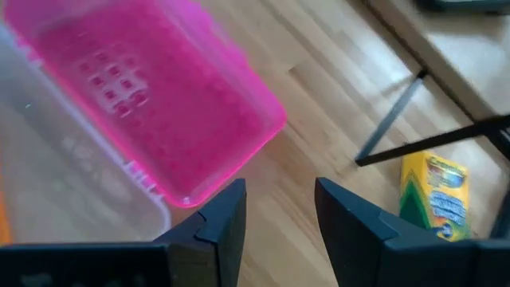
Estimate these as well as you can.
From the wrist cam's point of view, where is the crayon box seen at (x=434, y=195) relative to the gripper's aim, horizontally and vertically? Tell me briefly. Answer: 7.2 inches to the right and 3.8 inches down.
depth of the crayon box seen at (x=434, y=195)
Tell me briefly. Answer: About 11.3 inches from the camera.
